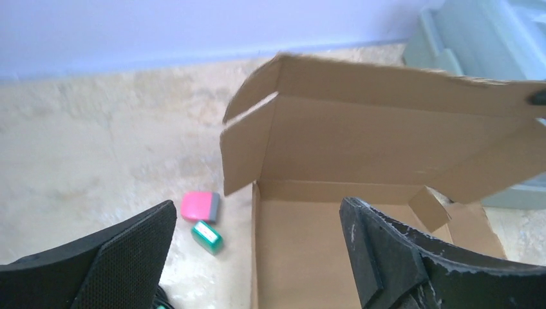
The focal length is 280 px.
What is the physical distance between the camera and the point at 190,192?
40.4 centimetres

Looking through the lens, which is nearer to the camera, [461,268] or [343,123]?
[461,268]

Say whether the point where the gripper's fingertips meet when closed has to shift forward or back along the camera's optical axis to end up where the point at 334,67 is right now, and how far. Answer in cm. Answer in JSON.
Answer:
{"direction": "forward", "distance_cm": 3.4}

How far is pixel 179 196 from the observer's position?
419mm

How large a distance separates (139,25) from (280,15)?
27.7 centimetres

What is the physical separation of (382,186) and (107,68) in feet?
1.774

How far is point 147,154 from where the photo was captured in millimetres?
447

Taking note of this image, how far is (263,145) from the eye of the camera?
28.2 cm

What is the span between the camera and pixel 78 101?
479 millimetres

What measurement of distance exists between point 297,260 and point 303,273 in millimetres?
19

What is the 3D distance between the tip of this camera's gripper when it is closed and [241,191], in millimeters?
296

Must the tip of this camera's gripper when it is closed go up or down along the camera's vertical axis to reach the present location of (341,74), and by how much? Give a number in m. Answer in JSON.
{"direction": "up", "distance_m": 0.080}

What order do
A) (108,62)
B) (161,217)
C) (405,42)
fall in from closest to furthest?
(161,217) < (108,62) < (405,42)

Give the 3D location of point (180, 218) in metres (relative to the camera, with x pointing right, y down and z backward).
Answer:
(-0.141, 0.090, -0.403)

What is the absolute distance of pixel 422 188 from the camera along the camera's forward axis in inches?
16.05

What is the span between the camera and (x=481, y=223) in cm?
39.9

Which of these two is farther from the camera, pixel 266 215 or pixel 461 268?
pixel 266 215

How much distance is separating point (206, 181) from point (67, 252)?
1.195 ft

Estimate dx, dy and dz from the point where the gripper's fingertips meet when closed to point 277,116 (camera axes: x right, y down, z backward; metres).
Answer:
(0.008, -0.059, -0.089)

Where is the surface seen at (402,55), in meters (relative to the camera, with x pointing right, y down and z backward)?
(0.311, -0.253, -0.685)

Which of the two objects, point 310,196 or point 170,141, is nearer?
point 310,196

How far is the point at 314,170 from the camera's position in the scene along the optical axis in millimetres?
347

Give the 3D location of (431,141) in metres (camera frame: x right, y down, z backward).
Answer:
(0.157, -0.016, -0.280)

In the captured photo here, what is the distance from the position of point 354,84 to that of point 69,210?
0.416 meters

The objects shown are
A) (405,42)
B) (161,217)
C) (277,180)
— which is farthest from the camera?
(405,42)

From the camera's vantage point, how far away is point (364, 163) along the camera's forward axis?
1.077ft

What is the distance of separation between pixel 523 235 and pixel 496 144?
0.317m
